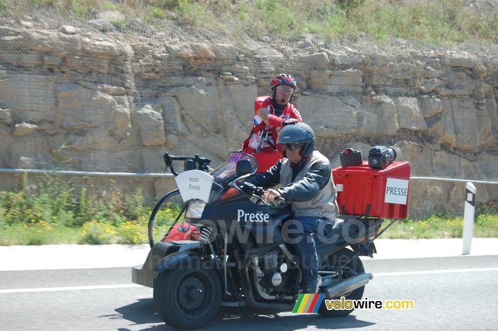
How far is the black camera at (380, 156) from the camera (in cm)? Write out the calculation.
Endpoints: (367, 157), (396, 157)
Real size ≈ 31.0 cm
Apparent size = 396 - 367 = 29 px
Focal length ≈ 1230 px
Depth = focal length × real size / apparent size = 1230 × 31.0 / 29 = 1314.8 cm
